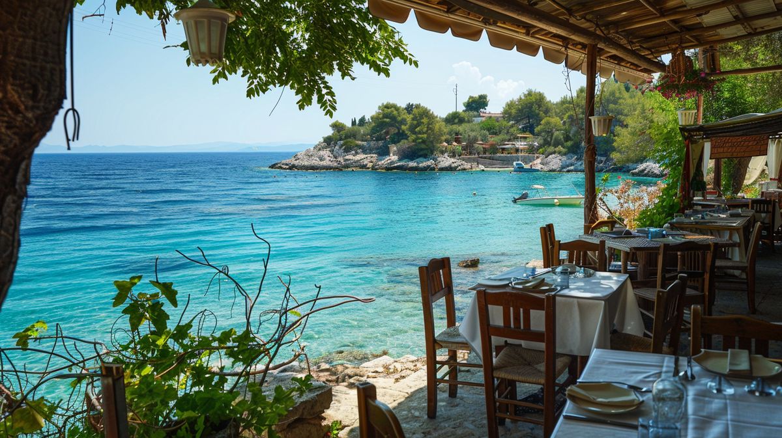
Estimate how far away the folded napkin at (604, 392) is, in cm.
184.8
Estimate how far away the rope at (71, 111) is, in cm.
99.9
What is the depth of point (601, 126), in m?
6.312
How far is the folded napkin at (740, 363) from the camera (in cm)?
201.8
